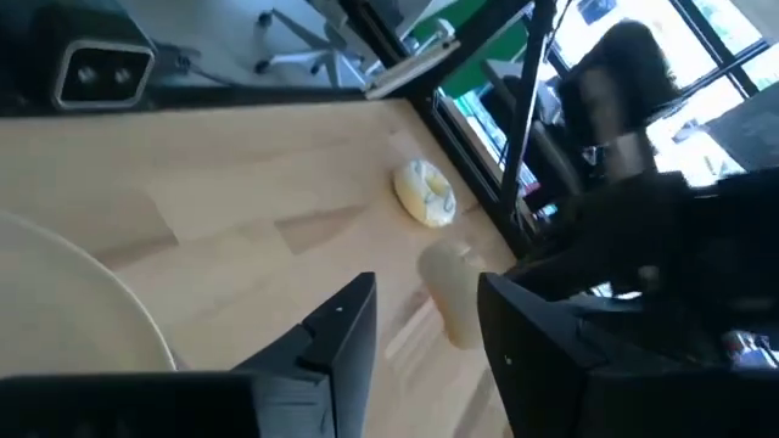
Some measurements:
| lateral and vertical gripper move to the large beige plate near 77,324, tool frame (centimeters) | left 14 and down 4 |
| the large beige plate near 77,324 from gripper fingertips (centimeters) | 15 |
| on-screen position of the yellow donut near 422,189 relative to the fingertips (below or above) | above |
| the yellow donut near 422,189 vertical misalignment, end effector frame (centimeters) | down 6 |
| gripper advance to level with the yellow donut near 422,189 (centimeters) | 30 |
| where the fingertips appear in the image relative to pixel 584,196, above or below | below |
